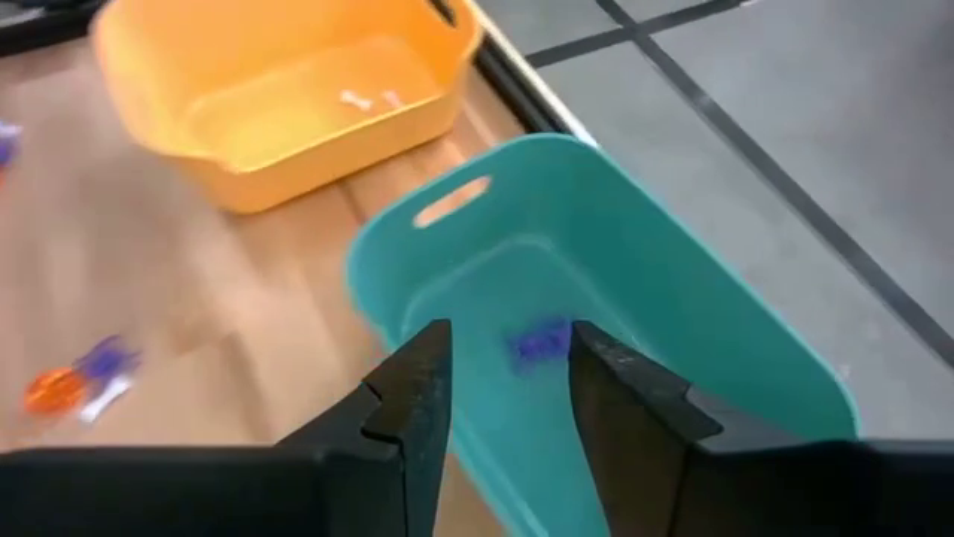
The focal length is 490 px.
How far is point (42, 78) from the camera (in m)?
0.361
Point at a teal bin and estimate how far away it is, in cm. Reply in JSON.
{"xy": [561, 246], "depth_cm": 30.1}
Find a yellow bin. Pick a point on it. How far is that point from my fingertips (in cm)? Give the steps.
Where the fingertips would meet: pixel (519, 349), depth ≈ 10.9 cm
Yellow bin: pixel (276, 91), depth ≈ 35.6 cm
Ahead = object depth - fingertip depth = 35.6 - 10.9 = 24.7 cm
Right of the fingertips ≈ -15.5 cm
Down from the fingertips ≈ -14.8 cm
Straight-line distance = √(ahead² + right² + down²) = √(24.7² + (-15.5)² + (-14.8)²) = 32.7 cm
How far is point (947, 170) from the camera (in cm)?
148.7
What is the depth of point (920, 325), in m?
1.233
